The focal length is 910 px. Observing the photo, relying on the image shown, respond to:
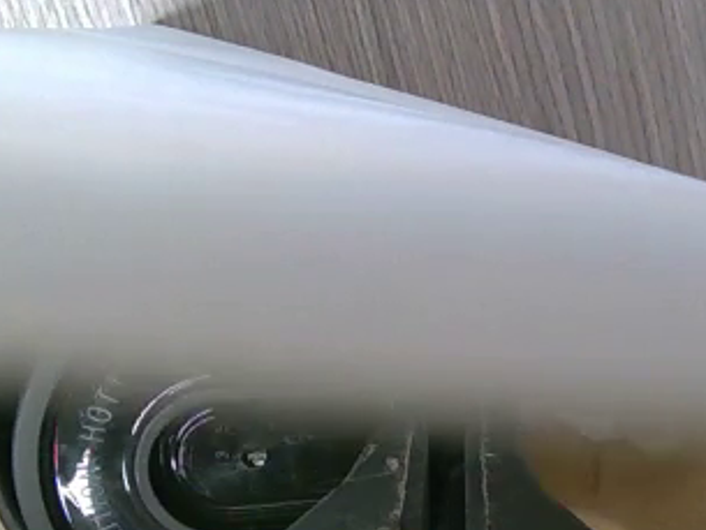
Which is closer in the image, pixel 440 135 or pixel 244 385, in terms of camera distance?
pixel 244 385

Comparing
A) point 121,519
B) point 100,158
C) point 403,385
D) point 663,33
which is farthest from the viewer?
point 100,158

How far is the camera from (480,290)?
274 mm

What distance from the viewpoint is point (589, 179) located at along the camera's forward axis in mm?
269

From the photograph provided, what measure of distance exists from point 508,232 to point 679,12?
0.260 ft

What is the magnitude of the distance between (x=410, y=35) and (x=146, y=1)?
0.251 ft

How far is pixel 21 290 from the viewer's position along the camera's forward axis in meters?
0.308

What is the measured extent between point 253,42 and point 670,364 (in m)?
0.162

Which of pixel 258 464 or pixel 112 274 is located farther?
pixel 112 274

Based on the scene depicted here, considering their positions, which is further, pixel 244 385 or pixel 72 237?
pixel 72 237

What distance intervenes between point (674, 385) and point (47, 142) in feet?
0.698

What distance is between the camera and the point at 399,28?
0.264 metres

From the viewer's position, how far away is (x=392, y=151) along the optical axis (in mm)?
274

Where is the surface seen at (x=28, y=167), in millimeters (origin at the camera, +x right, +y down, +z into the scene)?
(-100, -30, 299)

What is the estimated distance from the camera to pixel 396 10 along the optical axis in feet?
0.863

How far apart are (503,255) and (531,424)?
0.058 m

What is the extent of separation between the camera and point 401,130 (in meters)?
0.273

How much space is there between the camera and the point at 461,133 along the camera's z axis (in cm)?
27.0

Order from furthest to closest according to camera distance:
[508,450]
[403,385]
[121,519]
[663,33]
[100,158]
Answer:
[100,158] → [403,385] → [663,33] → [121,519] → [508,450]

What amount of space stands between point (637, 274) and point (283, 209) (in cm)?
11.1

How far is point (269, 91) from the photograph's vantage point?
0.282 m

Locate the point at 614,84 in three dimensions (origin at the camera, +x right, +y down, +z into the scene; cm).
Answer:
(7.6, -5.2, 25.8)

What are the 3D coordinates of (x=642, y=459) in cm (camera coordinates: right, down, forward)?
(9.1, 6.1, 27.4)
